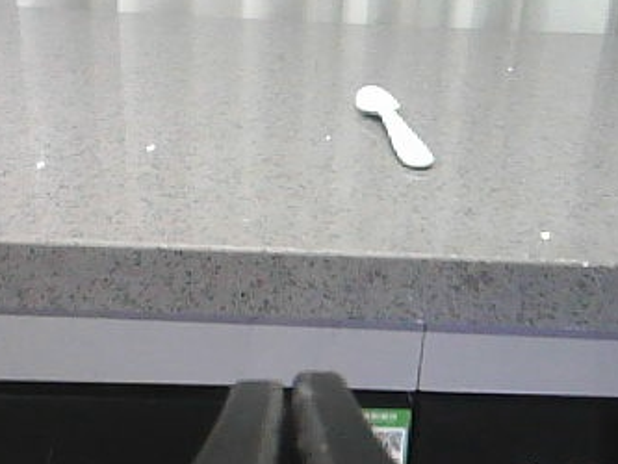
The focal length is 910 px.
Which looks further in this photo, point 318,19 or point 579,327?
point 318,19

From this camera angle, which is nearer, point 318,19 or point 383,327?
point 383,327

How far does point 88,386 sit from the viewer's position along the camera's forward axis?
19.83 inches

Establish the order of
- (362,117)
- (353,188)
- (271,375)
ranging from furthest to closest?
1. (362,117)
2. (353,188)
3. (271,375)

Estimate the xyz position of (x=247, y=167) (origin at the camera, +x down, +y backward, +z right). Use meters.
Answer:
(-0.040, -0.572, -0.038)

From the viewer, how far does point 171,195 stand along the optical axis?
52.1 centimetres

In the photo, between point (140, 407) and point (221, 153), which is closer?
point (140, 407)

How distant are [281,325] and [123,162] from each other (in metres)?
0.17

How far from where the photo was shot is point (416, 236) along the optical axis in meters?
0.49

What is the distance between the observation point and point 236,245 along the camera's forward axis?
0.46 meters

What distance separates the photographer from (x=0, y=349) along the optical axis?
19.04 inches

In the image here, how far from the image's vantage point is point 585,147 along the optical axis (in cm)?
65.6

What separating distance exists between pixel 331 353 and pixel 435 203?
111 millimetres

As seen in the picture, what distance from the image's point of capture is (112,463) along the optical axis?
521mm

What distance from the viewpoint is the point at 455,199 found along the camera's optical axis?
545mm

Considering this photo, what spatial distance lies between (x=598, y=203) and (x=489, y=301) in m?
0.12

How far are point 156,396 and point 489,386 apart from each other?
18.5 centimetres

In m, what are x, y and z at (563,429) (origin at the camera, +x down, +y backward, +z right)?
(0.112, -0.530, 0.144)

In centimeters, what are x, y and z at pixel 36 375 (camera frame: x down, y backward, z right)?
(7.8, -49.7, -14.8)

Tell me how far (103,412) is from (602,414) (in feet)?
0.91

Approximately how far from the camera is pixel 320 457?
100 millimetres

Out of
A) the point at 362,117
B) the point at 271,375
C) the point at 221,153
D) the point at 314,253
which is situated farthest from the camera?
the point at 362,117

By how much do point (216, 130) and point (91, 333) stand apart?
200 millimetres
